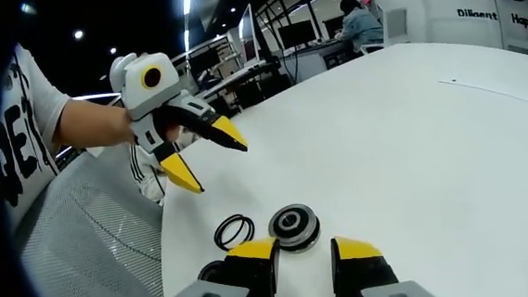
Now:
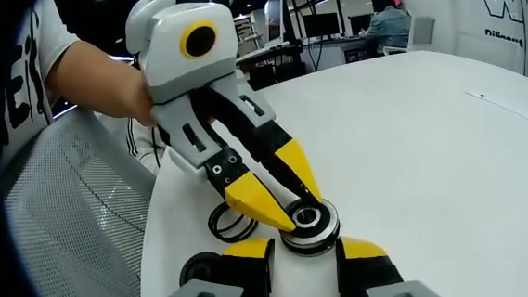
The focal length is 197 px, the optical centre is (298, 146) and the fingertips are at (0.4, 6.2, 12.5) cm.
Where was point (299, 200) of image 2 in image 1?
[283, 209]
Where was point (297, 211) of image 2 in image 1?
[282, 217]
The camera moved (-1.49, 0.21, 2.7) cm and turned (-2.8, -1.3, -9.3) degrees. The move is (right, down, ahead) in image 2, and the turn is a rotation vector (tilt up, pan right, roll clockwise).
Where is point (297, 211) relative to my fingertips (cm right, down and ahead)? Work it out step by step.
Match in image 1: (282, 217)
Lens distortion: too large to triangulate
Depth by eye ≈ 13.1 cm
Right of the camera ≈ -0.1 cm
Down from the camera ≈ 4.5 cm
From the fingertips = (right, down, depth) - fingertips = (-0.1, 4.5, 13.1) - (0.4, 6.2, 12.5) = (-0.5, -1.7, 0.6) cm
Is that point where the fingertips would close? maybe
